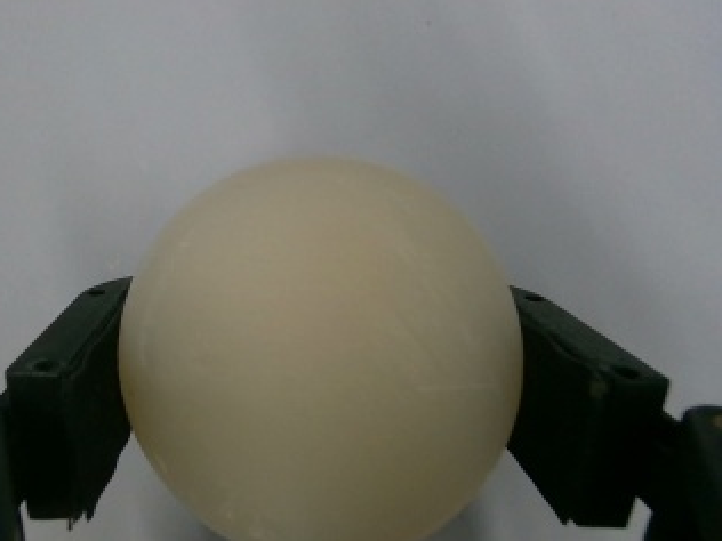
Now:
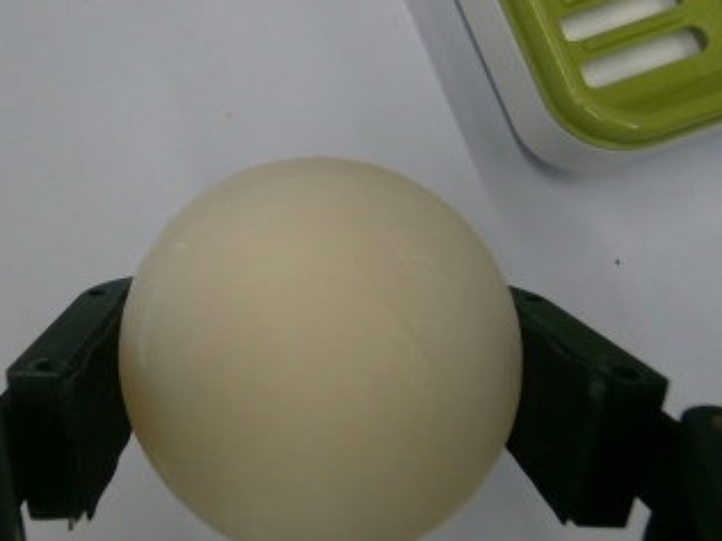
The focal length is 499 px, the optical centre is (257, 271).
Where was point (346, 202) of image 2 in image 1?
moved
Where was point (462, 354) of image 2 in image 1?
moved
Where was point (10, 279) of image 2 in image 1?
[17, 117]
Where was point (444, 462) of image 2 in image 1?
moved
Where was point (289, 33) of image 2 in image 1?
out of view
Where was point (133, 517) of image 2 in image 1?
hidden
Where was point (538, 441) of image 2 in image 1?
on the gripper
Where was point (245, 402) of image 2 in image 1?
moved
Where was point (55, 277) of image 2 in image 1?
[88, 112]
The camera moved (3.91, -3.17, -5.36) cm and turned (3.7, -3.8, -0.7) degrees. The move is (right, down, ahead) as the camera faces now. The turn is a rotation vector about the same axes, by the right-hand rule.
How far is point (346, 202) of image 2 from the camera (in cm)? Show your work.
Same point in image 1: it moved, so can't triangulate
Estimated depth: about 7.2 cm
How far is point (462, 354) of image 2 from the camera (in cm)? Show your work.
Same point in image 1: it moved, so can't triangulate
Estimated depth: about 7.1 cm
